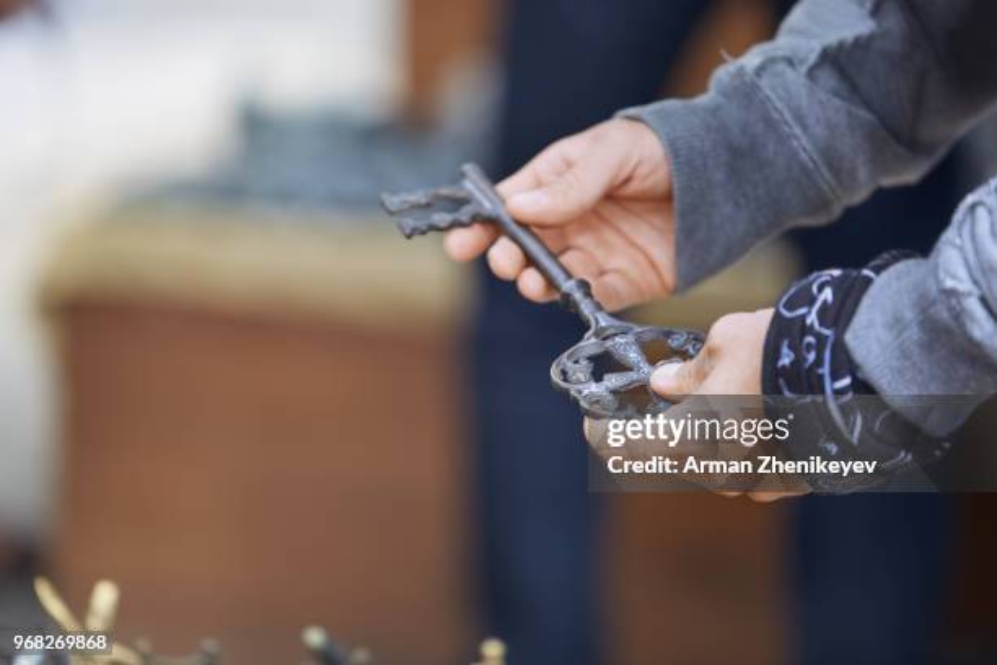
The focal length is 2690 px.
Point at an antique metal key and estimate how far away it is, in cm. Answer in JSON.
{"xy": [606, 338], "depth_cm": 147.1}
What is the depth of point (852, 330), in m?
1.43
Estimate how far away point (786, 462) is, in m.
1.44
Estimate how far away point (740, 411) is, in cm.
144.1
